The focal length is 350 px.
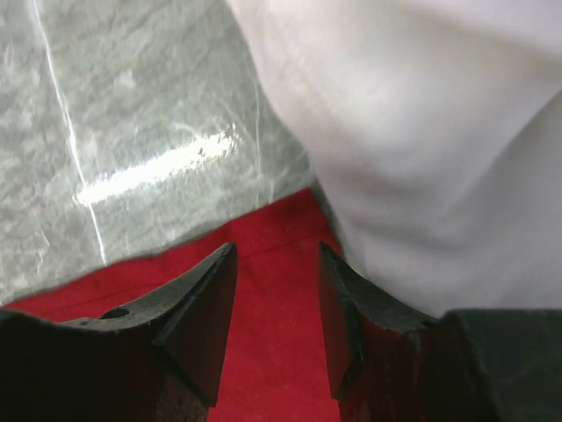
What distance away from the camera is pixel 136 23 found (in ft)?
0.503

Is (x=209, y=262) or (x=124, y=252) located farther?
(x=124, y=252)

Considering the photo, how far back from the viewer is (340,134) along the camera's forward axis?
3.03 inches

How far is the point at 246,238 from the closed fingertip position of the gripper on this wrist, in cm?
3.4

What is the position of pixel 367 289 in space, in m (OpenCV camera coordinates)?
(0.022, 0.022, 0.094)

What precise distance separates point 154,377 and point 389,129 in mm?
65

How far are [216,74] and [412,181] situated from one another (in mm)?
118

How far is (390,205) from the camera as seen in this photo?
0.080m

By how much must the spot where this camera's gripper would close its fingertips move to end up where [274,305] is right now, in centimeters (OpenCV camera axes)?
(-0.2, 3.4, 3.8)

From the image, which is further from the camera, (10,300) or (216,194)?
(10,300)

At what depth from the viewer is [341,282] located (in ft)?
0.324

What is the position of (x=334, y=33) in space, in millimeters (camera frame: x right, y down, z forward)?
(9, -34, 66)

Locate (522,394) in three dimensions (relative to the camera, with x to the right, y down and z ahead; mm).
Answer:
(20, 16, 29)

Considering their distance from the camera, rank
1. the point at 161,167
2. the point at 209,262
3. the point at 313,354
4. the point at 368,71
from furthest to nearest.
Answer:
the point at 313,354, the point at 161,167, the point at 209,262, the point at 368,71

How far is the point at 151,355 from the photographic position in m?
0.061

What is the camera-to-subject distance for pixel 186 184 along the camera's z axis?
0.570 feet

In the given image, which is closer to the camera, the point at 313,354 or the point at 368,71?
the point at 368,71

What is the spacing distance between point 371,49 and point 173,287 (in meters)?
0.077

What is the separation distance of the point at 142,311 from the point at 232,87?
114 mm

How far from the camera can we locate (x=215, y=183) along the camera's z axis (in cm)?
17.3

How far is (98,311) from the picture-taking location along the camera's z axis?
0.197 meters

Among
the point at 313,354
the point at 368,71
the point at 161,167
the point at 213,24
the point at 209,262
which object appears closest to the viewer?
the point at 368,71

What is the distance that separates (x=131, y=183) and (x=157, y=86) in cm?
5.0

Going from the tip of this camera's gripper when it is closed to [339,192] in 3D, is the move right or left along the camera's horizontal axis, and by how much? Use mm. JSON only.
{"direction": "right", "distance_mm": 19}

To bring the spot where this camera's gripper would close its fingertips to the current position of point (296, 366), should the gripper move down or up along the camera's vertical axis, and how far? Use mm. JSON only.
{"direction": "down", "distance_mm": 71}

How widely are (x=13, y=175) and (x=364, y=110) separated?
194 millimetres

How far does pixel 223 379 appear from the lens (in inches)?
8.04
